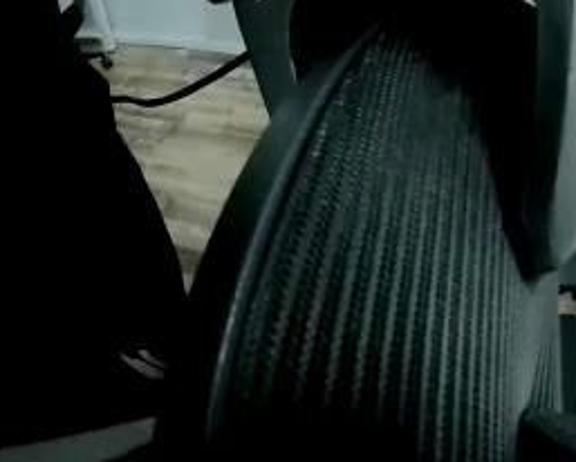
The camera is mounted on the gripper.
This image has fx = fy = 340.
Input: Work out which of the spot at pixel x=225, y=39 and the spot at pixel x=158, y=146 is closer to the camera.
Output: the spot at pixel x=158, y=146
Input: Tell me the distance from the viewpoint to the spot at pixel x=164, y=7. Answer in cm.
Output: 178 centimetres
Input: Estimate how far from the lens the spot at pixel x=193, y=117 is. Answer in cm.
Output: 168 centimetres
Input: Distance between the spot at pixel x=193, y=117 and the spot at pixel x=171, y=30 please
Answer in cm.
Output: 70 centimetres
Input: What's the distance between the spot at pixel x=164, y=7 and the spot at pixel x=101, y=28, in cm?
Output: 42 centimetres
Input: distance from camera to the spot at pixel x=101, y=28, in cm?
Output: 185 centimetres
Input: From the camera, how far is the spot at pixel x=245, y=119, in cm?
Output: 166 centimetres
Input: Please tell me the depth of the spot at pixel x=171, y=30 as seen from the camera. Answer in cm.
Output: 189 centimetres
